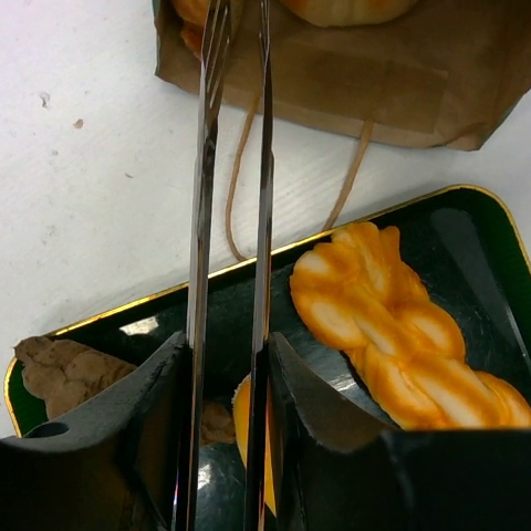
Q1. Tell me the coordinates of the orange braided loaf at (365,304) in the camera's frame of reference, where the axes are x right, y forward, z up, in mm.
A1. (59, 237, -20)

